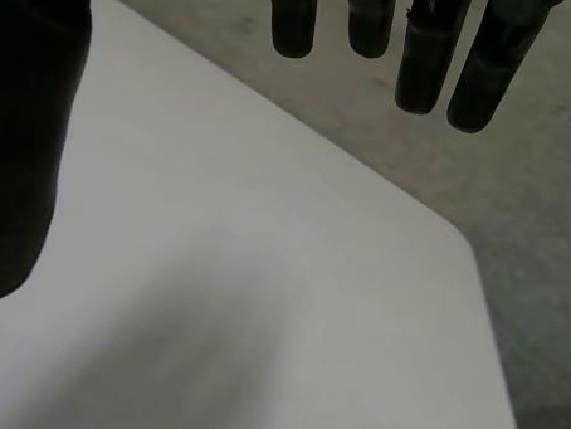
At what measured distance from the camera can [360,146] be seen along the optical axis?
0.73m

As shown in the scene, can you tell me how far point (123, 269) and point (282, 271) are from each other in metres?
0.14

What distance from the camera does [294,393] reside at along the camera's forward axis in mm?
329

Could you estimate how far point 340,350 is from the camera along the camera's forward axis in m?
0.39

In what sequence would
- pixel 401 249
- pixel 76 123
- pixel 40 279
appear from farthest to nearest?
pixel 401 249
pixel 76 123
pixel 40 279

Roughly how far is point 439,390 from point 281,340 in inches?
6.19

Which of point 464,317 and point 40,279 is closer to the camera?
point 40,279

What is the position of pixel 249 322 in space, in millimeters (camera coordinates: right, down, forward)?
(-26, 78, 355)

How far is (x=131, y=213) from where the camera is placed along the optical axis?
376mm

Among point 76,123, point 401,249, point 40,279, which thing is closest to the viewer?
point 40,279

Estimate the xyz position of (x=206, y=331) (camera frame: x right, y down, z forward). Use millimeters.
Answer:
(-53, 78, 327)

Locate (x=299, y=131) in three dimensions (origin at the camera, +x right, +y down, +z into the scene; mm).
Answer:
(20, -115, 698)

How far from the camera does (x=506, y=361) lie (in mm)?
844

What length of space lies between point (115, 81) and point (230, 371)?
35.4 centimetres

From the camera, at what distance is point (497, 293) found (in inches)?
31.11

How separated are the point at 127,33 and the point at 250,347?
1.559ft

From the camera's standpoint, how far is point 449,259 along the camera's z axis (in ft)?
2.10

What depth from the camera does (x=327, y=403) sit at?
0.34 metres

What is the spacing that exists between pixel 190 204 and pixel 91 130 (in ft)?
0.36

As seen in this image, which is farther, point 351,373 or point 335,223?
point 335,223

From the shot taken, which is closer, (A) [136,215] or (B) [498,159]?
(A) [136,215]

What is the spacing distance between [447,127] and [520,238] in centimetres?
20.5

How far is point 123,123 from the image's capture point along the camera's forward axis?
0.47m
